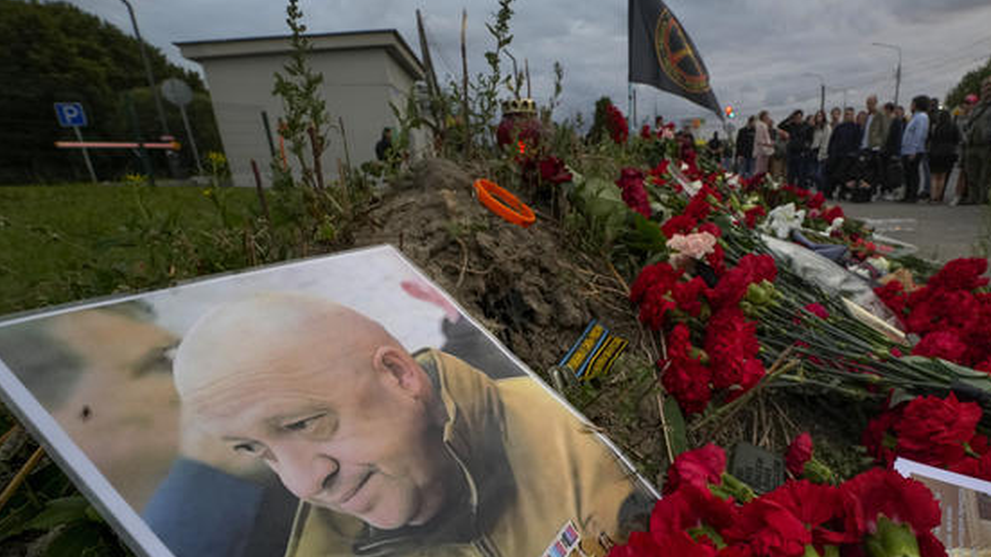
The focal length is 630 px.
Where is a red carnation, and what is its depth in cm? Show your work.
Location: (686, 372)
Endpoints: (675, 326), (695, 412)
Size in pixels = sqrt((695 - 675)^2 + (412 - 326)^2) = 88 px
True size ≈ 5.9 cm
Depth = focal length * true size / size in pixels = 630 * 5.9 / 88 = 42.2 cm
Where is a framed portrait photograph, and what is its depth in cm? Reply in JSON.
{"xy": [322, 457], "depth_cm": 25.0}
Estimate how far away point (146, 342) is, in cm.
25.0
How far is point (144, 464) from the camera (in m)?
0.224
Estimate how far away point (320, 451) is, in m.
0.251
